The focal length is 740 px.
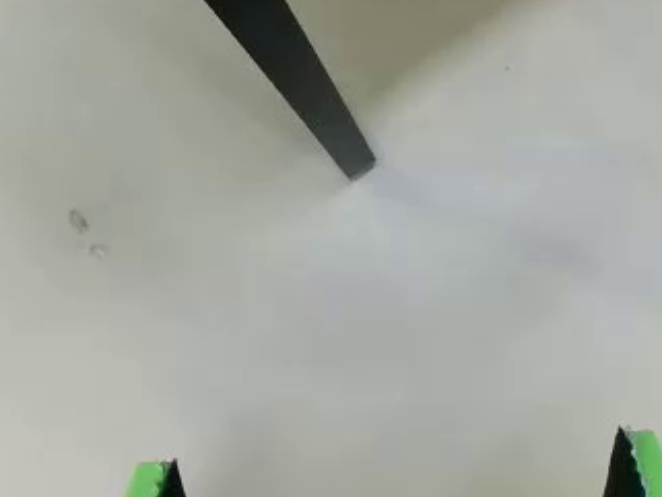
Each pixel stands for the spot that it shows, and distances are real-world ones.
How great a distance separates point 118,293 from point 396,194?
0.10 metres

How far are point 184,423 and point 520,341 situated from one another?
0.12 metres

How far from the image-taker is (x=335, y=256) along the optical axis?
0.25 meters

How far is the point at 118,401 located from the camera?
0.25 meters

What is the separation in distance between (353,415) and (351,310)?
0.04 m

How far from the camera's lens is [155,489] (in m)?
0.12

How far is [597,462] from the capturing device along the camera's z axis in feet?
0.75

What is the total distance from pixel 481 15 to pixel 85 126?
0.493 ft

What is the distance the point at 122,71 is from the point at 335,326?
0.12 meters

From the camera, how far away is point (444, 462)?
0.772ft

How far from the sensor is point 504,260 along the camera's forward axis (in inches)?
9.47

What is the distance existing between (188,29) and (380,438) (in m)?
0.16

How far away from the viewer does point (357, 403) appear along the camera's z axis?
0.24 metres

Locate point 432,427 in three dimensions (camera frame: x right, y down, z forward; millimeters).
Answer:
(33, 59, 237)

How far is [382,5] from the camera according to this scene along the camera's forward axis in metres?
0.26

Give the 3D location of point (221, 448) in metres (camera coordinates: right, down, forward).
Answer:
(-0.038, 0.068, 0.245)

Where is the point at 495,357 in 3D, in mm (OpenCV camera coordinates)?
(54, 36, 237)

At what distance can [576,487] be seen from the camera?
0.748 ft
